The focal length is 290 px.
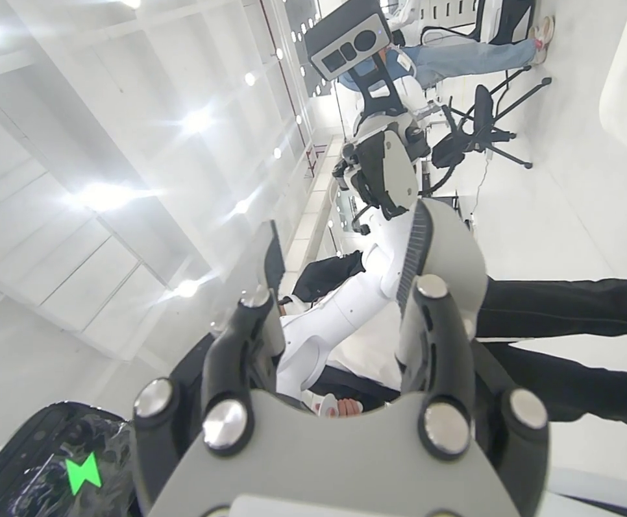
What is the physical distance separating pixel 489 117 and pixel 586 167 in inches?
33.43

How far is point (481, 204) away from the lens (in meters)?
3.728

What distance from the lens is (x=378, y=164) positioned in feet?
0.617

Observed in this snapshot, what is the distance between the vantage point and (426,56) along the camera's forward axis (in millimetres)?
1919

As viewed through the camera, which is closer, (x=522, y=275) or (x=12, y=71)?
(x=522, y=275)

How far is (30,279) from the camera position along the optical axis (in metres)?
3.677

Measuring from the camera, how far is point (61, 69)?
10.340 ft

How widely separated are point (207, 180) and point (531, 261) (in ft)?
14.752

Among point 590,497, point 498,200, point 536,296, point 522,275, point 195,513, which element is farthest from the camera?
point 498,200

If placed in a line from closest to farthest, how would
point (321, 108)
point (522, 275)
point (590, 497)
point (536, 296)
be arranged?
point (590, 497) → point (536, 296) → point (522, 275) → point (321, 108)

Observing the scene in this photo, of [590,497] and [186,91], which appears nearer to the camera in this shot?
[590,497]

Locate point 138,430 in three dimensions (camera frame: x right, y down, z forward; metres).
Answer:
(-0.036, 0.035, 0.071)

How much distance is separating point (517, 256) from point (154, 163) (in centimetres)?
454.8

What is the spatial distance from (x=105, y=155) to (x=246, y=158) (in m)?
2.129

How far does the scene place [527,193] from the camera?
226.3 centimetres

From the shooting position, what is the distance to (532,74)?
1963 mm

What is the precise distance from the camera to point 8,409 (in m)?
3.689

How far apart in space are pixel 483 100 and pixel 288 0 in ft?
18.501

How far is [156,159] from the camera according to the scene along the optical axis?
4.051 m

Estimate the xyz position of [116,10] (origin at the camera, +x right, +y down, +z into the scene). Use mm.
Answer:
(-2421, -3083, 3413)

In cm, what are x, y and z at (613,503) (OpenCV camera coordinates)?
(35.3, 28.5, 34.8)

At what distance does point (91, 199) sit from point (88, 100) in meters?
1.206

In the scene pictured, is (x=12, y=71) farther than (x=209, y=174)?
No
